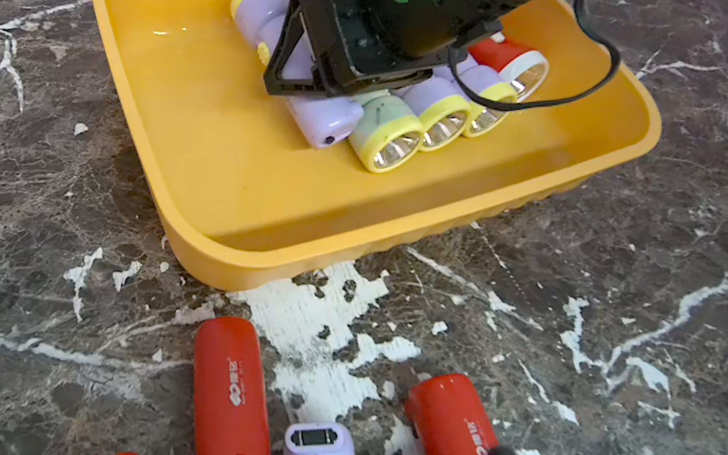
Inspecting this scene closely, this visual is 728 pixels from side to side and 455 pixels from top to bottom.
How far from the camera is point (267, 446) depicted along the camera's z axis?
0.257 m

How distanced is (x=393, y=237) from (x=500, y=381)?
11.8 cm

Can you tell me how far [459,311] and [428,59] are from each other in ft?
0.515

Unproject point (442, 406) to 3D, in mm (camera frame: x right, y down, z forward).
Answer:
(34, 84, 299)

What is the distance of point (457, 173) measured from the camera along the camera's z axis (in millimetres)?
423

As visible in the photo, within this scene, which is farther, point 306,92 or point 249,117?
point 249,117

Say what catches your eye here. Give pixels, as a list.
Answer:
- yellow-orange storage box [132,73]

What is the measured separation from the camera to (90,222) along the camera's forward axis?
301 mm

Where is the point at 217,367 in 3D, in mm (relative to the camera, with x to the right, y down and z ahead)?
(-73, 65, 258)

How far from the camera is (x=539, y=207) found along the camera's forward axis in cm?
44.0

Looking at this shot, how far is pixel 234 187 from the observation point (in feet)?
1.139

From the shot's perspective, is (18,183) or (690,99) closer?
(18,183)

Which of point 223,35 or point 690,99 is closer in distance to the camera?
point 223,35

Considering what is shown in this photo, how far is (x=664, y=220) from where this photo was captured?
47.8 cm

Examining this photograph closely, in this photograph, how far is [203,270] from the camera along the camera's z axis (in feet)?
0.879

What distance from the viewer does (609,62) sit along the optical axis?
1.410 ft

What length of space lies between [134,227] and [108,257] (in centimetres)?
2.5

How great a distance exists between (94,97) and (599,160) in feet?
1.099
